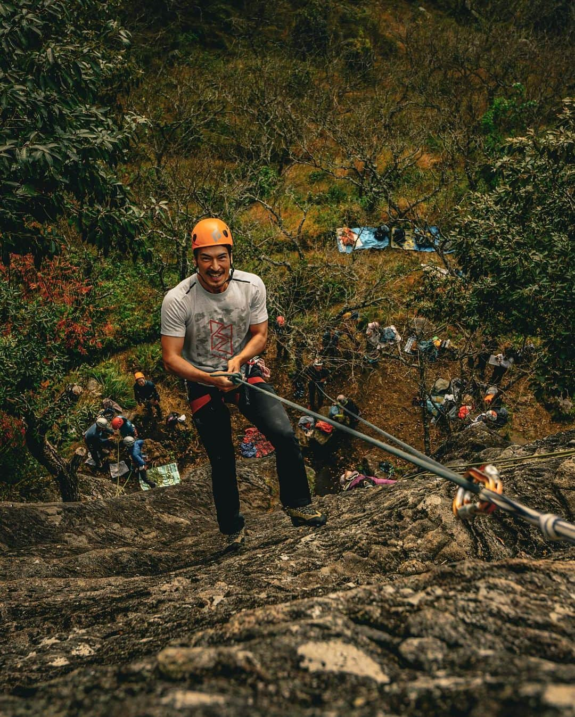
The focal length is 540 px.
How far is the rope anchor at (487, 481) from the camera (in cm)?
217.8
